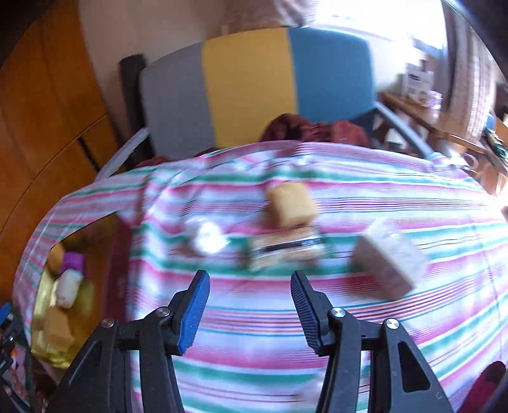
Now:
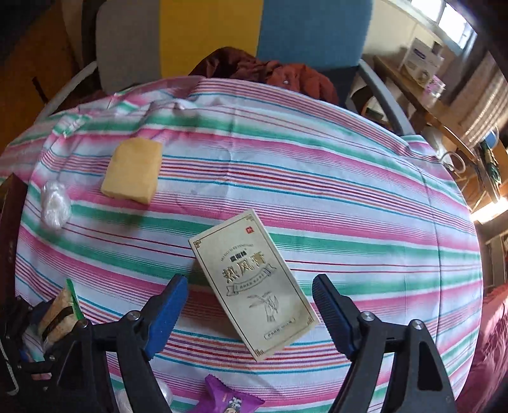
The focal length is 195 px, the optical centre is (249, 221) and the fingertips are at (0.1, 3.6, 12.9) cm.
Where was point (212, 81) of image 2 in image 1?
[306, 144]
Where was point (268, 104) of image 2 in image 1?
[346, 158]
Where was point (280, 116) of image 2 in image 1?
[357, 165]
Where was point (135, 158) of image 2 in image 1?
[292, 197]
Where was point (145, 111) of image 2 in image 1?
[263, 167]
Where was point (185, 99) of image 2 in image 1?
[291, 158]
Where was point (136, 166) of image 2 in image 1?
[297, 202]
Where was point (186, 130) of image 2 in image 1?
[305, 179]
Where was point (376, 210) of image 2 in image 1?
[427, 210]
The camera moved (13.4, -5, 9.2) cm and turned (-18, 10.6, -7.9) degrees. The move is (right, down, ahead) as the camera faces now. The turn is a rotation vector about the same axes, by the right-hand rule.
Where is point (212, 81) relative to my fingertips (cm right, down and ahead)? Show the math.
Match in image 1: (306, 144)
Lens distortion: too large to triangulate
Depth by eye ≈ 22.0 cm
Right of the camera ≈ -5.3 cm
Down from the camera ≈ -19.8 cm
Offset = (right, down, depth) - fingertips = (-5.3, -19.8, 22.0) - (0.1, 3.6, 12.9) = (-5.4, -23.4, 9.1) cm
Between the fingers? no
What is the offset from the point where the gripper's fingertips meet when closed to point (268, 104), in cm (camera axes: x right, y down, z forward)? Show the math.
Match in image 1: (346, 158)
Lens distortion: too large to triangulate
Depth by eye ≈ 23.3 cm
Right of the camera ≈ 2.6 cm
Down from the camera ≈ -16.2 cm
Offset = (right, down, depth) - fingertips = (2.6, -16.2, 23.3) - (0.1, 3.6, 12.9) = (2.5, -19.8, 10.4) cm
Between the fingers? no
